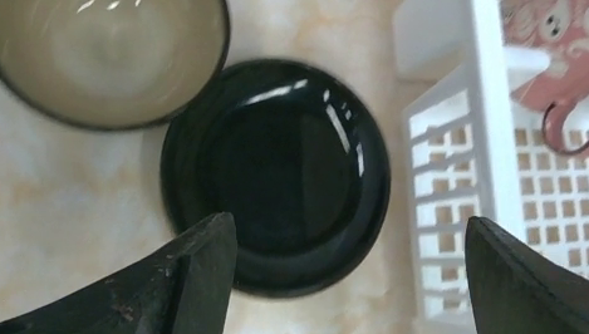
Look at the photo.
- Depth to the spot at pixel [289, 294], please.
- 34 cm
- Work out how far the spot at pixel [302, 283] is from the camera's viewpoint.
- 34 cm
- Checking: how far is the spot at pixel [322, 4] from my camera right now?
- 40 cm
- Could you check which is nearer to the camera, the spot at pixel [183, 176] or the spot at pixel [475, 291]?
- The spot at pixel [475, 291]
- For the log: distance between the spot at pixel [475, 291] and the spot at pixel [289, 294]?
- 22 cm
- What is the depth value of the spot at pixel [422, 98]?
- 35 cm
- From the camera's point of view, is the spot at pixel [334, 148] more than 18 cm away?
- Yep
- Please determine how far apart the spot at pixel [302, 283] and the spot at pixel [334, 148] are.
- 9 cm
